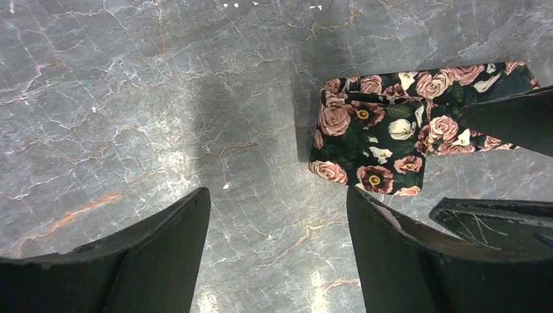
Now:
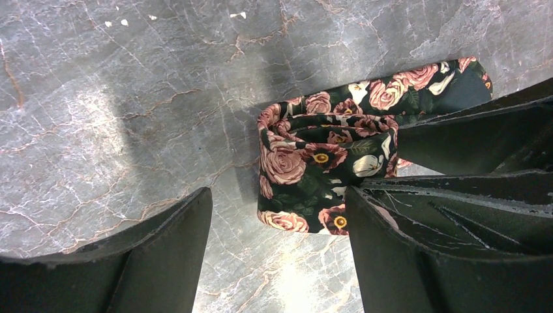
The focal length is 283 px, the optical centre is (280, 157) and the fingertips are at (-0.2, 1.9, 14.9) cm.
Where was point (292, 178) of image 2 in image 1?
[339, 130]
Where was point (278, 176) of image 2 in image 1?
[329, 128]
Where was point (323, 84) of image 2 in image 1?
[377, 69]
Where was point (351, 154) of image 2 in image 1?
[387, 114]
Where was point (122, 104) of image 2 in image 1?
[224, 63]
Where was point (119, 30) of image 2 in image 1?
[232, 10]
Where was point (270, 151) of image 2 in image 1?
[326, 107]
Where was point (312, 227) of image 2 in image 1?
[350, 180]
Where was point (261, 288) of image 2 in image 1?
[302, 240]
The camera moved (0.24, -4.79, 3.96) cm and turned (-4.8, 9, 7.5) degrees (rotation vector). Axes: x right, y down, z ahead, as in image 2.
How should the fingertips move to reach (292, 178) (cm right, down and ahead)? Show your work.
Match in image 1: (339, 130)
Lens distortion: small
Corrected for the turn = (339, 130) rotated by (4.8, -9, -7.5) degrees = (289, 102)
Parallax in y = 102 - 178 = -76 px
Pixels from centre = 102 - 157 = -55 px
Depth = (focal length * move down - pixels from centre * move ahead) / parallax = (283 * (-4.79) - (-55) * 3.96) / (-76) = (-1355.57 - (-217.8)) / (-76) = -1137.77 / (-76) = 15.0 cm
Right of the camera = (x - centre x) * depth / focal length = (292 - 280) * 15.0 / 283 = 0.6 cm
Down from the camera = (y - centre y) * depth / focal length = (178 - 157) * 15.0 / 283 = 1.1 cm
From the fingertips = (right, down, depth) - fingertips = (0.6, 1.1, 15.0) - (-0.2, 1.9, 14.9) = (0.8, -0.8, 0.1) cm
Is that point where the fingertips would close? maybe
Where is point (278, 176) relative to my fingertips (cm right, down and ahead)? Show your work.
Match in image 1: (329, 128)
Lens distortion: small
Corrected for the turn = (329, 128) rotated by (4.8, -9, -7.5) degrees = (279, 101)
Parallax in y = 101 - 176 = -75 px
Pixels from centre = 101 - 157 = -56 px
Depth = (focal length * move down - pixels from centre * move ahead) / parallax = (283 * (-4.79) - (-56) * 3.96) / (-75) = (-1355.57 - (-221.76)) / (-75) = -1133.81 / (-75) = 15.1 cm
Right of the camera = (x - centre x) * depth / focal length = (278 - 280) * 15.1 / 283 = -0.1 cm
Down from the camera = (y - centre y) * depth / focal length = (176 - 157) * 15.1 / 283 = 1.0 cm
From the fingertips = (right, down, depth) - fingertips = (-0.1, 1.0, 15.1) - (-0.2, 1.9, 14.9) = (0.1, -0.9, 0.2) cm
Is that point where the fingertips would close? maybe
